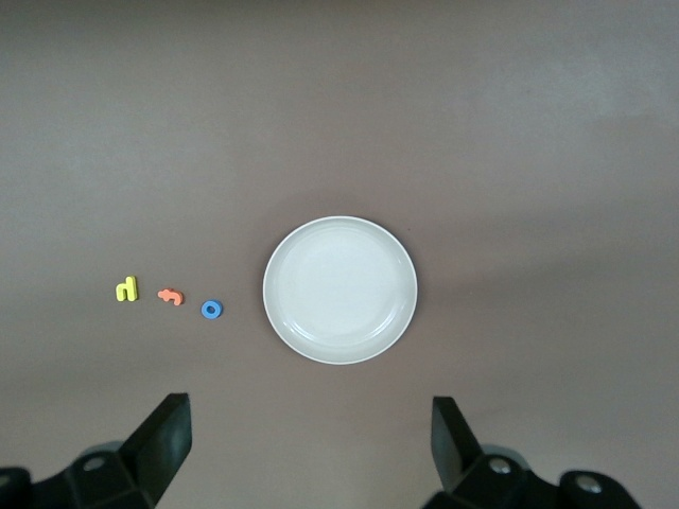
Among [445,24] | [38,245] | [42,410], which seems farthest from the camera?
[42,410]

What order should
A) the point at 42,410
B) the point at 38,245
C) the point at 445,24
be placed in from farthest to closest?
1. the point at 42,410
2. the point at 38,245
3. the point at 445,24

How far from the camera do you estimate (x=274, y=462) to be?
602 mm

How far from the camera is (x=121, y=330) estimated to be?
55.8 cm

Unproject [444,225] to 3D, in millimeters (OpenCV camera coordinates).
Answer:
(133, -40, 536)

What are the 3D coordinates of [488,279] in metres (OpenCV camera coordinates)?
(0.197, 0.031, 0.551)

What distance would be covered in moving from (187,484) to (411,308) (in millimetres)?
428

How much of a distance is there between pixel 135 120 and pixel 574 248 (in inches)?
23.20

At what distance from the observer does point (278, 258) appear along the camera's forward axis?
0.52 meters

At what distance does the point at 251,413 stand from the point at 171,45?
494mm

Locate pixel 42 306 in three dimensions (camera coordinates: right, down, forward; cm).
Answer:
(-40.5, 6.9, 55.0)

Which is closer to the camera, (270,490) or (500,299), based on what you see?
(500,299)

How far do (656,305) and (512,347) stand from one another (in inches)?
8.01

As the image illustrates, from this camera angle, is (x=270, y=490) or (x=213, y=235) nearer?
(x=213, y=235)

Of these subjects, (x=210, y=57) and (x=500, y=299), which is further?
(x=500, y=299)

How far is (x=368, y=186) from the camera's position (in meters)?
0.53

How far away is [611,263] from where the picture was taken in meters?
0.55

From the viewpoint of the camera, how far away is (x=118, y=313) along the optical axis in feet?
1.81

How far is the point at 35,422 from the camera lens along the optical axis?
1.916 feet

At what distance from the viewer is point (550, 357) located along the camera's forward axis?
0.57m

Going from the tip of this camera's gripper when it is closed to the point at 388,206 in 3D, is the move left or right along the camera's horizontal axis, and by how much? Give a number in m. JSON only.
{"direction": "right", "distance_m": 0.071}

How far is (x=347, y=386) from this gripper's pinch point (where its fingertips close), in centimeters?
43.4

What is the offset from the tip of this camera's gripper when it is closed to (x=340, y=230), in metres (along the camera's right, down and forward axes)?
(0.008, -0.093, 0.367)

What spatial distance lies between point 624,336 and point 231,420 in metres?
0.57

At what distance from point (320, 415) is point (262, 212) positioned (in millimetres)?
299

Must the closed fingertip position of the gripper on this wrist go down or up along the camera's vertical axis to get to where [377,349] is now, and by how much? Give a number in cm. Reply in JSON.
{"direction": "down", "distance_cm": 6.5}

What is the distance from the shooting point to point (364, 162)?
0.52 m
